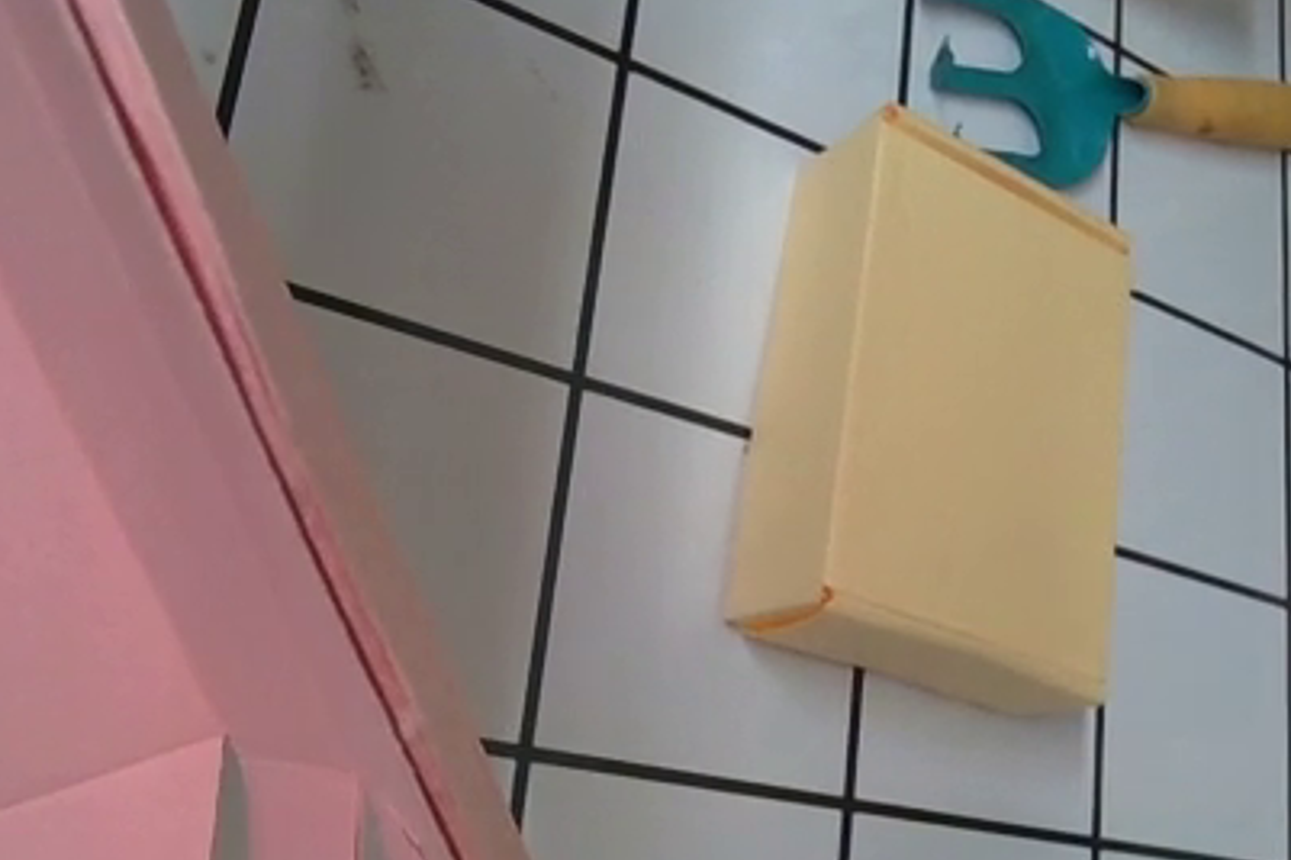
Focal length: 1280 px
Input: Of the pink paper box located at (37, 549) and the yellow box located at (932, 487), which has the smaller depth?
Output: the pink paper box
Input: width of the yellow box located at (932, 487) in mm?
Output: ~110 mm
Input: How long is the yellow box located at (932, 487) in reality in mm?
Output: ~155 mm
